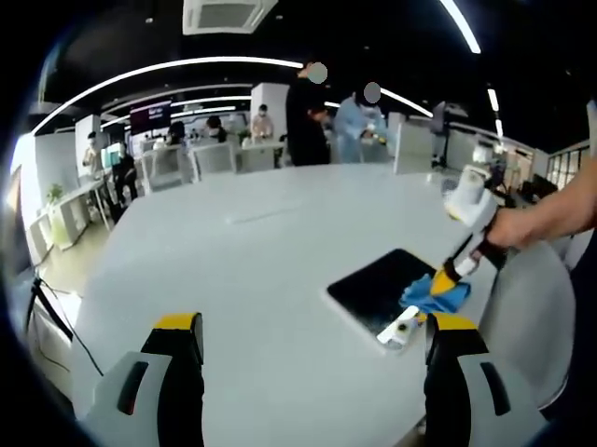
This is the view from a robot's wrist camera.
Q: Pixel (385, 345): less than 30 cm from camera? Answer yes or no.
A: Yes.
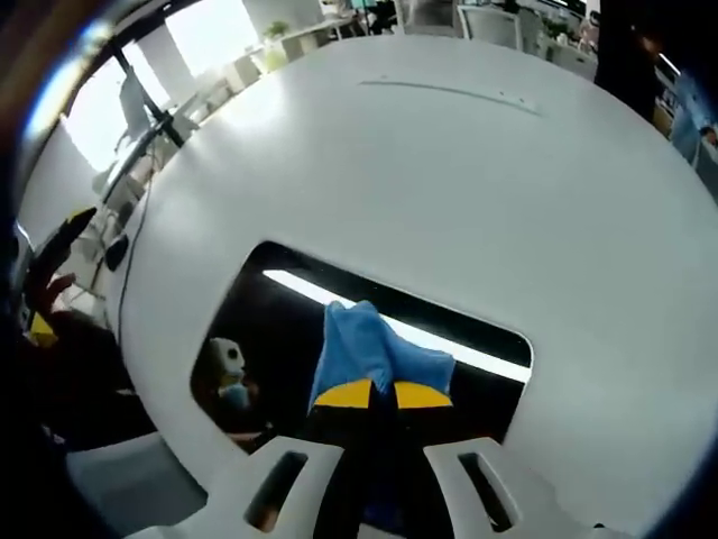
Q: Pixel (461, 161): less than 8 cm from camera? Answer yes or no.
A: No.
